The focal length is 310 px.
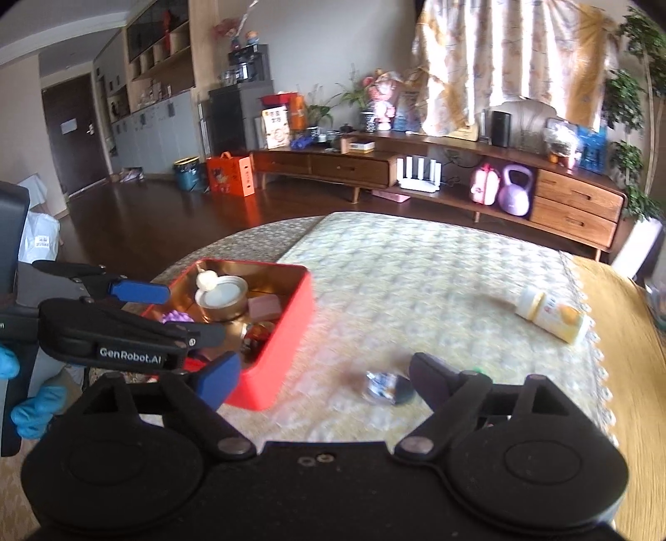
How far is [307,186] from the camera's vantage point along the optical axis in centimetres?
231.0

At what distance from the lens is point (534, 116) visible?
1.292 m

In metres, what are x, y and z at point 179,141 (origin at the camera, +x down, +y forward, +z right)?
(-1.458, 2.679, -1.505)

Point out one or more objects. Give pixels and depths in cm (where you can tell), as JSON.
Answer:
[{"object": "red tin box", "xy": [287, 329], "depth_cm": 32.6}, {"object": "purple toy", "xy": [177, 318]}, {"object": "yellow bottle", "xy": [552, 314], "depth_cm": 32.1}]

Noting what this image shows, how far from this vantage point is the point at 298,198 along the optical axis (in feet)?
6.991

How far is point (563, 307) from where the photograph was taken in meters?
0.314

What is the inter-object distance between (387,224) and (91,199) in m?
4.431

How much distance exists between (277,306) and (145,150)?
3919 millimetres

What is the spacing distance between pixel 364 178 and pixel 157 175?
2814 mm

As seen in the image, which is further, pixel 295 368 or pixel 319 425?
pixel 295 368

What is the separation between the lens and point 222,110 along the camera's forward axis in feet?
6.985

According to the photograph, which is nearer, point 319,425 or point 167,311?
point 319,425

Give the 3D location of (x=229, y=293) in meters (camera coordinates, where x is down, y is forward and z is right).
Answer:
(0.013, 0.416, -0.135)

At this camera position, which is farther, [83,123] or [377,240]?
[83,123]

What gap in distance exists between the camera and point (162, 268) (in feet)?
5.175

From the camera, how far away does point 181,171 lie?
2.520 meters

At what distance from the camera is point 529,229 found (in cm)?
140.6

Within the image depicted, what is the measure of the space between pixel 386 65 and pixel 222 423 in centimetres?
213.9
